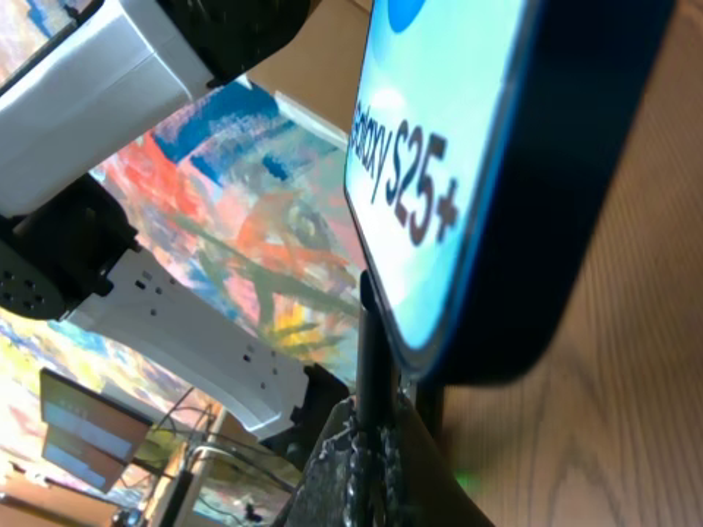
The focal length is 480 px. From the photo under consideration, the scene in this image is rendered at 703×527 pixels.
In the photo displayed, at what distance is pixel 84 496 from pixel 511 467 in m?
3.595

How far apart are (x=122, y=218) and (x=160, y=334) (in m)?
0.096

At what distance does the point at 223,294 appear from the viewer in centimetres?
132.7

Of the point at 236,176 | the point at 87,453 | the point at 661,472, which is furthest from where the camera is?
the point at 87,453

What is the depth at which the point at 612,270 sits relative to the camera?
0.395m

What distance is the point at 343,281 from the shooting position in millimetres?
1180

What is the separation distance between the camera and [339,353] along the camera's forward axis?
1390 mm

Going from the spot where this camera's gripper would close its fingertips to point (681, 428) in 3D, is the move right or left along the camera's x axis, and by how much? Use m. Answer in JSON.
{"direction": "right", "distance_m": 0.200}

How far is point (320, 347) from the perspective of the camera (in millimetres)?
1390

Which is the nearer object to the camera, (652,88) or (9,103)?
(9,103)

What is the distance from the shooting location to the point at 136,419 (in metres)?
1.618

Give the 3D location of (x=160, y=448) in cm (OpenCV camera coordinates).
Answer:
(-81.7, 79.4, 204.1)

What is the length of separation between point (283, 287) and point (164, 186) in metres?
0.379

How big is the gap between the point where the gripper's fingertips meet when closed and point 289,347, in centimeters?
137.0

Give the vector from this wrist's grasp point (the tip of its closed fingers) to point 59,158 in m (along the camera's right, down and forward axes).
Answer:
(-0.163, -0.092, 0.169)

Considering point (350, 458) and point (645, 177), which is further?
point (645, 177)

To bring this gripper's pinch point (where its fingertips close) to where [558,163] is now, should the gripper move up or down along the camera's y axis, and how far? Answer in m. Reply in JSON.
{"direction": "up", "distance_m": 0.041}

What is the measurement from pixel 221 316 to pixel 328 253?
71.4cm

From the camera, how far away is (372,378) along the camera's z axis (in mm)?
83

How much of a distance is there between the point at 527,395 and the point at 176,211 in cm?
94.6

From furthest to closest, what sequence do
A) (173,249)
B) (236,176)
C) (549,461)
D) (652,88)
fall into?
(173,249)
(236,176)
(652,88)
(549,461)

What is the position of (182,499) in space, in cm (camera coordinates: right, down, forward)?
(-50.8, 71.2, 143.2)

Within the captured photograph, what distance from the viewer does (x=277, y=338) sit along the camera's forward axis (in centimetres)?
141.3

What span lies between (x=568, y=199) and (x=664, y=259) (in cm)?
39.0

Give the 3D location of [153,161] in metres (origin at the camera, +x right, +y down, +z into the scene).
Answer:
(-0.433, -0.222, 1.040)

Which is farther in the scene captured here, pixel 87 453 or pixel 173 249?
pixel 87 453

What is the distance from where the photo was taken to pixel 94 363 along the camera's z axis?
1712mm
